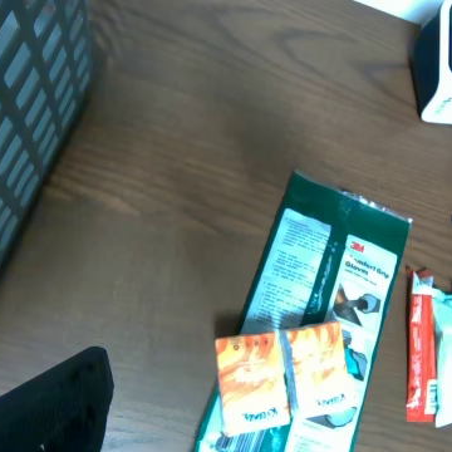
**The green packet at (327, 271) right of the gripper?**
yes

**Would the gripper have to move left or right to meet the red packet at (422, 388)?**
right

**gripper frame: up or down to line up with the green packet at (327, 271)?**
down

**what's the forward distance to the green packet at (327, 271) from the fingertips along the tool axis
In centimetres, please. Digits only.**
27.4

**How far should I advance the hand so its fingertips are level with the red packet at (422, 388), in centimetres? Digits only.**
21.6

